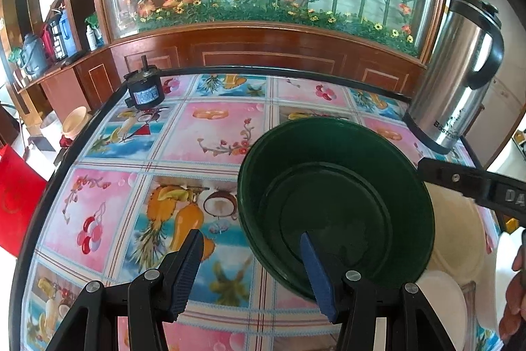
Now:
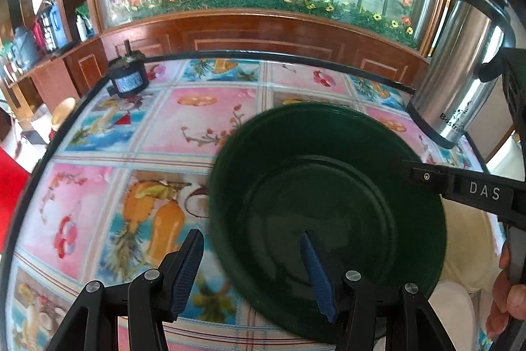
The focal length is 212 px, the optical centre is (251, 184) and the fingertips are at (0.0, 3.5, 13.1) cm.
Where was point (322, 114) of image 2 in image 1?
[327, 127]
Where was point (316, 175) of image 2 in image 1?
[322, 179]
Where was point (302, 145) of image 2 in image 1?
[311, 153]
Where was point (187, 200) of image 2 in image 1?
[205, 202]
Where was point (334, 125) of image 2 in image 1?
[337, 136]
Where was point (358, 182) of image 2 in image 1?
[359, 185]
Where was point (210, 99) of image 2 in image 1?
[223, 113]
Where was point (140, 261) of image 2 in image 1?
[164, 254]
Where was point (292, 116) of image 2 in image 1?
[301, 129]
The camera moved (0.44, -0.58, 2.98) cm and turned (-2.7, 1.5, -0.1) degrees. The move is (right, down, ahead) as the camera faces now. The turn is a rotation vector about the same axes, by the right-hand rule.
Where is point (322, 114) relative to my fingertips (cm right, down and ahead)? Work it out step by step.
Same point in image 1: (327, 127)
Lens distortion: small
Corrected for the turn = (327, 127) rotated by (2.7, -1.5, 0.1) degrees = (322, 117)
Shift in y = 117 - 114 = 3 px, too small to triangulate
Depth ≈ 16.4 cm
Right of the camera ≈ 6.0 cm
Down from the camera ≈ -5.9 cm
From the fingertips = (right, down, depth) - fingertips = (6.0, -5.9, 16.4) - (0.0, 3.5, 13.1) = (6.0, -9.4, 3.3) cm
Would closing now pinch that exact spot? no
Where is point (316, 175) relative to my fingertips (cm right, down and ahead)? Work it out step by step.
Same point in image 1: (322, 179)
Lens distortion: small
Corrected for the turn = (322, 179) rotated by (2.7, -1.5, 0.1) degrees = (316, 169)
Shift in y = 169 - 175 = -6 px, too small to triangulate
Depth ≈ 18.8 cm
Right of the camera ≈ 5.9 cm
Down from the camera ≈ -0.9 cm
From the fingertips = (right, down, depth) - fingertips = (5.9, -0.9, 18.8) - (0.0, 3.5, 13.1) = (5.9, -4.4, 5.7) cm
Would closing now pinch that exact spot? no
